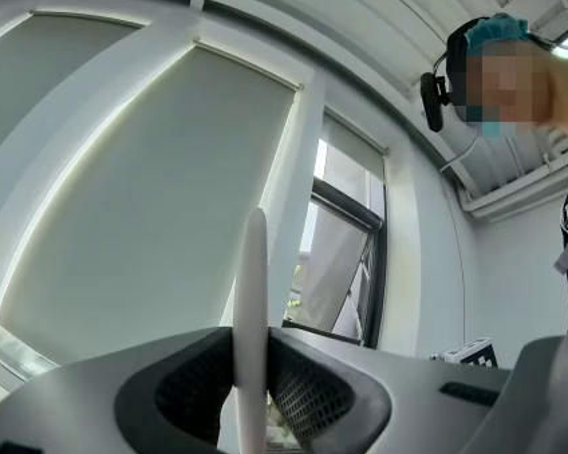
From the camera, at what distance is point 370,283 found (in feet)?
4.192

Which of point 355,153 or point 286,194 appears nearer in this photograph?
point 286,194

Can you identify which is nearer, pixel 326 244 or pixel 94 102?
pixel 94 102

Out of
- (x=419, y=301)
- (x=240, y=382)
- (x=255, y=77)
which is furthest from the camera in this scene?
(x=255, y=77)

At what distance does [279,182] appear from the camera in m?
0.865

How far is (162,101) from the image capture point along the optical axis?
84.4 cm

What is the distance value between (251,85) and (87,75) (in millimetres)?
943

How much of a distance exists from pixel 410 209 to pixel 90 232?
1.742 metres

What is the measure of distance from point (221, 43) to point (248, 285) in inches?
67.97

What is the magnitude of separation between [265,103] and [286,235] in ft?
3.053

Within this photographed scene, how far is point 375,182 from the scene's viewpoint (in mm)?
1588

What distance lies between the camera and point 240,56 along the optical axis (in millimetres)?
1193

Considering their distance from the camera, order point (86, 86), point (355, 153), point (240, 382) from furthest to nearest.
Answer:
point (355, 153) > point (86, 86) > point (240, 382)

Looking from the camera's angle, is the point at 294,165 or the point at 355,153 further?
the point at 355,153

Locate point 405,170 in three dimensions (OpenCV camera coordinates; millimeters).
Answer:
(927, -423, 1443)

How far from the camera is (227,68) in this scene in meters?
1.124

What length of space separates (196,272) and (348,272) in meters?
1.116

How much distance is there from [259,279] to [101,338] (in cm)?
79.2

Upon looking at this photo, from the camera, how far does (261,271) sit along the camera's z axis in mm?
102

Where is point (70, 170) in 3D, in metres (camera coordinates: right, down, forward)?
(-0.867, -0.246, 0.546)

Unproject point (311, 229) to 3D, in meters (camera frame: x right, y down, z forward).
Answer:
(0.189, 0.018, 1.399)

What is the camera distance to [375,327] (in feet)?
3.754

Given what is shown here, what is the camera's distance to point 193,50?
3.488 ft
